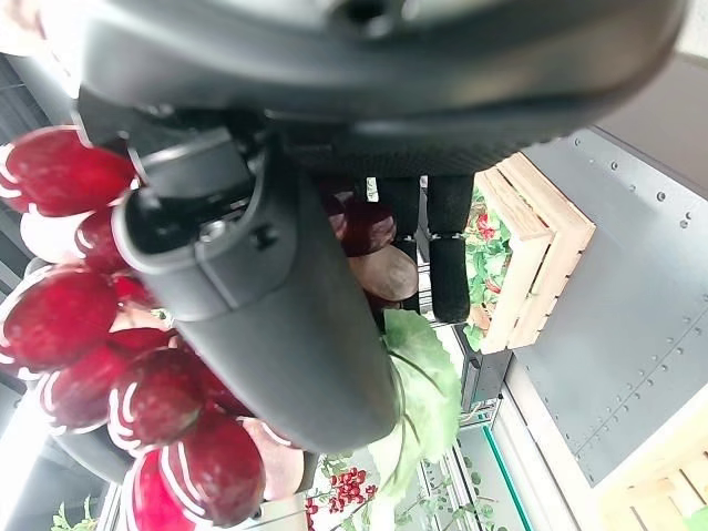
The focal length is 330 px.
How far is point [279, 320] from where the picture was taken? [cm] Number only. 5.5
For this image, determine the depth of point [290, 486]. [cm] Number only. 10.3
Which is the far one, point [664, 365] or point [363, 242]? point [664, 365]
